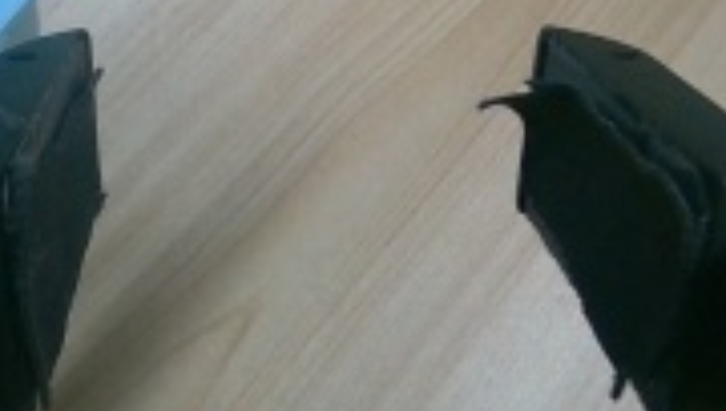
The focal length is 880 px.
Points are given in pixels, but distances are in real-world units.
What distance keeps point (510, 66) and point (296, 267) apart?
0.077 m

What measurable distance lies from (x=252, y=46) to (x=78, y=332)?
7.8 centimetres

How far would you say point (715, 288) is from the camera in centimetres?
8.2

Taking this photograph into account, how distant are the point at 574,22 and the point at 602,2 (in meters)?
0.011

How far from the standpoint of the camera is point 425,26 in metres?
0.221

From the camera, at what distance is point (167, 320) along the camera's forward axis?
18.5cm

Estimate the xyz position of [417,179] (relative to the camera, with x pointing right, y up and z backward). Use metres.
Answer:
(0.012, 0.007, -0.209)

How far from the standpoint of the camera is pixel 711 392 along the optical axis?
88 millimetres

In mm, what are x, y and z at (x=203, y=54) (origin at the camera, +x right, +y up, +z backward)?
(-38, 36, -204)

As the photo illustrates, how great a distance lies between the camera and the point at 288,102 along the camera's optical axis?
0.206 metres

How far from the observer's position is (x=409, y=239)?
0.204m

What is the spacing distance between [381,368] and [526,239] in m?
0.047

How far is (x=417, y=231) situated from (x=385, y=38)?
0.162ft

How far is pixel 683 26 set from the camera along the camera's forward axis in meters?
0.241

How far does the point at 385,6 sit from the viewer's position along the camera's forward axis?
0.220 metres

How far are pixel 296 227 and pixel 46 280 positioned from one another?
0.116 metres

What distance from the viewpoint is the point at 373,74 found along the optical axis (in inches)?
8.41

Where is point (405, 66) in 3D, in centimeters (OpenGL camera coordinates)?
(1.0, 3.5, -21.6)
